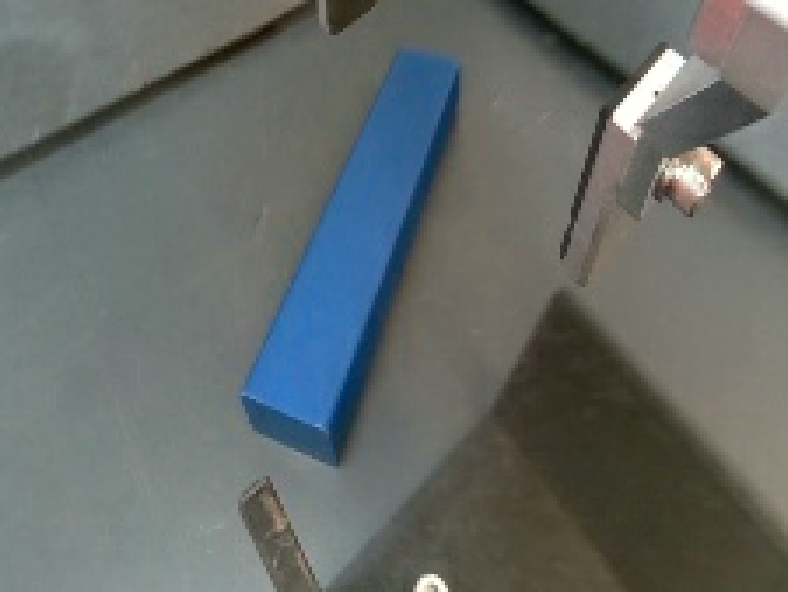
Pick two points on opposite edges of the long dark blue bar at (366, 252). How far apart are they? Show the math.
Real size: about 3.4 cm
Opposite edges: (314, 235), (400, 264)
Size in the image = sqrt((400 - 314)^2 + (264 - 235)^2) = 91 px
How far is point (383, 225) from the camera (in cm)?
21.2
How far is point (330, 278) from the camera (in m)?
0.199
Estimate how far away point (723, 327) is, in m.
0.213
